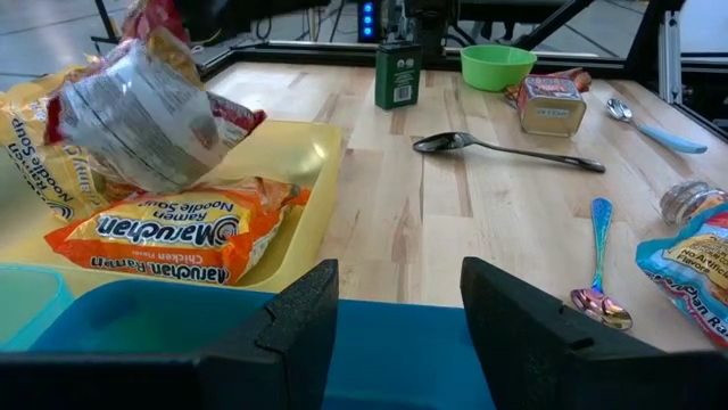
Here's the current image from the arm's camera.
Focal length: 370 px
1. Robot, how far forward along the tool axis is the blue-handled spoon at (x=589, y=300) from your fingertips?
roughly 11.0 centimeters
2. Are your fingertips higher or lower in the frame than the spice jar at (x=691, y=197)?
lower
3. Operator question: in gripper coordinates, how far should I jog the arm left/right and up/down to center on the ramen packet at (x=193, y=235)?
left 12.0 centimeters and down 3.9 centimeters
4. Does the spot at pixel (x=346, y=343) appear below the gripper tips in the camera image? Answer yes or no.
yes
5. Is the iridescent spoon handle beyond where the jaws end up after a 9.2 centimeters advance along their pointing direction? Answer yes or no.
yes
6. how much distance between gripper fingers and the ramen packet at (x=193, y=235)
roughly 17.1 centimeters
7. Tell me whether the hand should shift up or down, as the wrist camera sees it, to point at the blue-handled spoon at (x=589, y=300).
down
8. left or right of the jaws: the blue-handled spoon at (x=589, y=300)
right
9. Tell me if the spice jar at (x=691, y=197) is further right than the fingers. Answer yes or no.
yes
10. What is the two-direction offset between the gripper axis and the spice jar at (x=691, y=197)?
right 25.1 centimeters and down 3.7 centimeters
